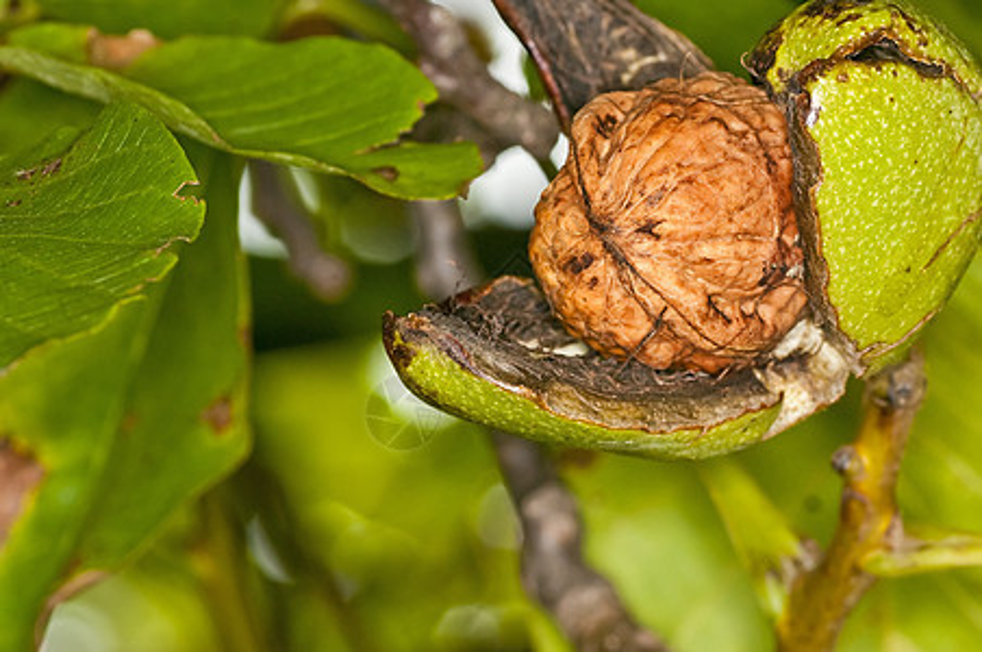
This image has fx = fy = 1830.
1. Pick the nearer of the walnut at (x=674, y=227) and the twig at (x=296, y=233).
walnut
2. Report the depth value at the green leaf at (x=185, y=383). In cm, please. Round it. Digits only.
25
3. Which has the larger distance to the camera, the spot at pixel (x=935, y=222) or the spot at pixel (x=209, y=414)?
spot at pixel (x=209, y=414)
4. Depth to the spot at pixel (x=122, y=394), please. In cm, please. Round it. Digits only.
25
